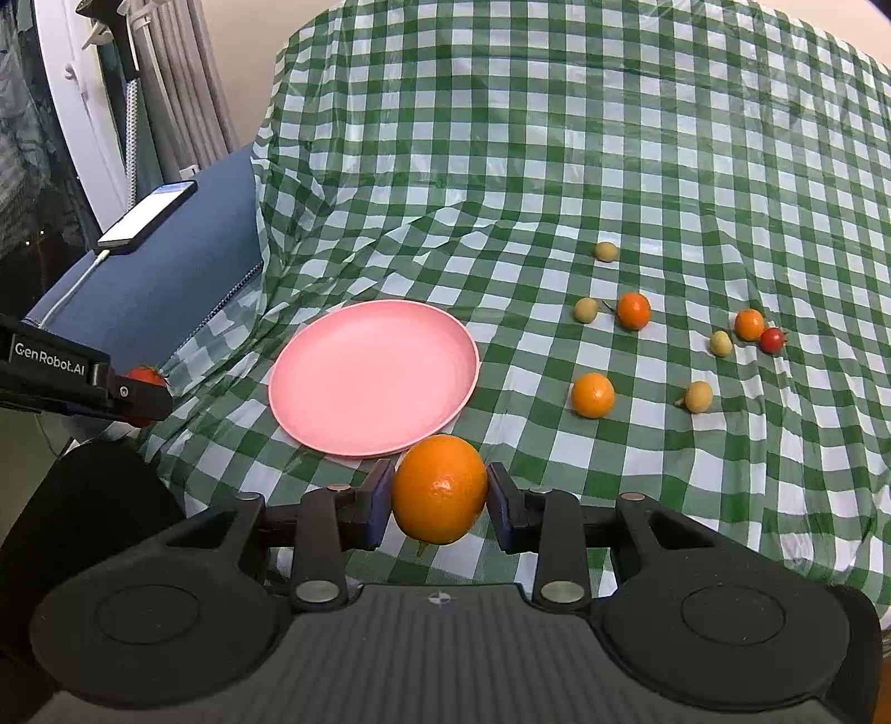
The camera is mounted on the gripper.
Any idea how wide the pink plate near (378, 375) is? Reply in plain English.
The estimated width of the pink plate near (378, 375) is 8 inches.
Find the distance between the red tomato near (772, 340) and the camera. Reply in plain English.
The red tomato near (772, 340) has a depth from the camera of 14 inches.
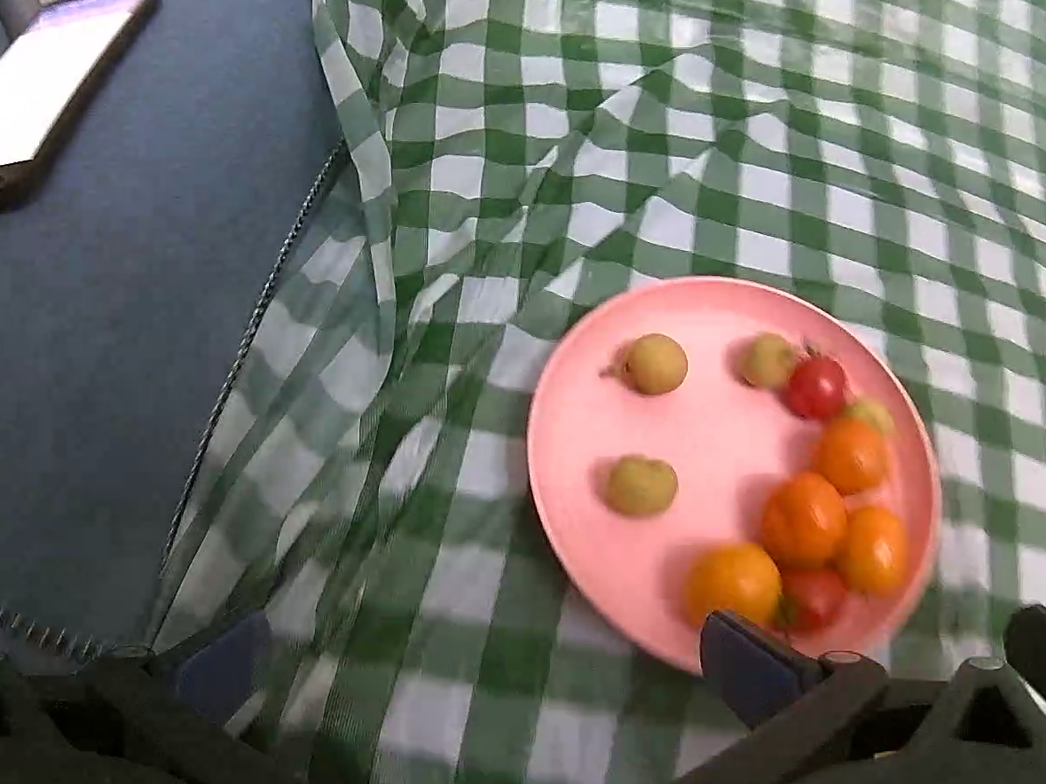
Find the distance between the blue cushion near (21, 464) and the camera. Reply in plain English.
The blue cushion near (21, 464) has a depth from the camera of 7 inches.
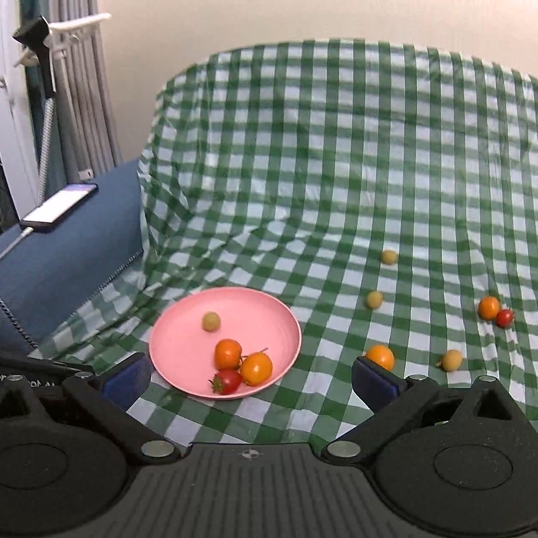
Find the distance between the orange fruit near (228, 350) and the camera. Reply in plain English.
The orange fruit near (228, 350) has a depth from the camera of 15 inches.
